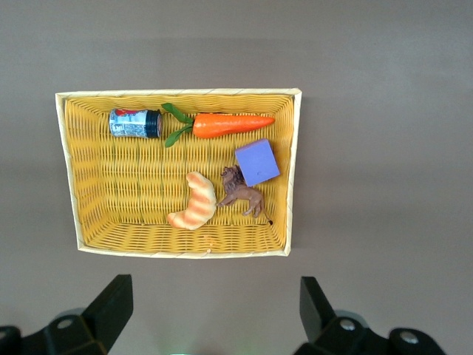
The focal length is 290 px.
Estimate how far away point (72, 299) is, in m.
0.604
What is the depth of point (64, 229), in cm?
56.7
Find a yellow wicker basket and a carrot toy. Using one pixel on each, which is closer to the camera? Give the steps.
Yellow wicker basket: pixel (127, 181), depth ≈ 54.3 cm
Carrot toy: pixel (208, 125), depth ≈ 48.6 cm
Comparison: 48.6 < 54.3
Closer to the camera: carrot toy
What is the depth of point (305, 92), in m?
0.510
